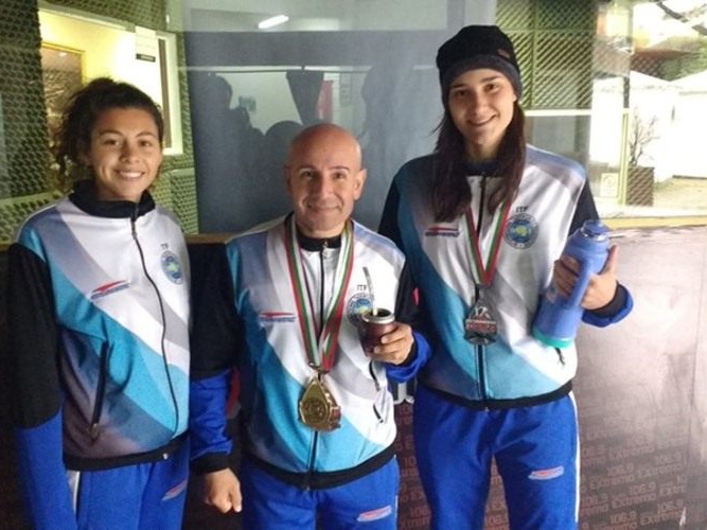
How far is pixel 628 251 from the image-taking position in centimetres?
284

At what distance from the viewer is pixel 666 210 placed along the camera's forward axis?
2.97 meters

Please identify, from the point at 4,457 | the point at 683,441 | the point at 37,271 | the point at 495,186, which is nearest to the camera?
the point at 37,271

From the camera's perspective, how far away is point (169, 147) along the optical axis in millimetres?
2603

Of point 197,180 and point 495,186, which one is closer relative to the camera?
point 495,186

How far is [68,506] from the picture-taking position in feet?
5.50

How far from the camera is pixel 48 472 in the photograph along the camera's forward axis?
163 centimetres

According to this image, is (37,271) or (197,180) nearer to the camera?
(37,271)

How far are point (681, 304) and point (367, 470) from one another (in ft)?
6.16

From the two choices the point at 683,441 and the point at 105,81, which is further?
the point at 683,441

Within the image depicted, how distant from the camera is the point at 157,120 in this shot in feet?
6.03

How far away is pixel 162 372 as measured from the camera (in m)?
1.75

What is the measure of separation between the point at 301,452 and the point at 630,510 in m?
1.97

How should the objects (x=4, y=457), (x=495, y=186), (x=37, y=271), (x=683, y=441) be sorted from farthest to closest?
(x=683, y=441) → (x=4, y=457) → (x=495, y=186) → (x=37, y=271)

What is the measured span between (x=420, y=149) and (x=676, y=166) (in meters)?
1.23

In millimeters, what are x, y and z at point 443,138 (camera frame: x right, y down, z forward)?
(277, -390, 2021)

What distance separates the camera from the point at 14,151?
8.26 feet

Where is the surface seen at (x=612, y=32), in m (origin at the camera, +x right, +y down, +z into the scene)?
(1.18, -1.06, 3.01)

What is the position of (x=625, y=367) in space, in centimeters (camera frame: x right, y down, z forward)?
(121, 46, 293)

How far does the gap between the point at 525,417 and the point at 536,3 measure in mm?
1911

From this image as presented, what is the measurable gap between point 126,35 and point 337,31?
0.83m

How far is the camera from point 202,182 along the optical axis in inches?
105

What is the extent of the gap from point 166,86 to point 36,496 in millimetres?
1605
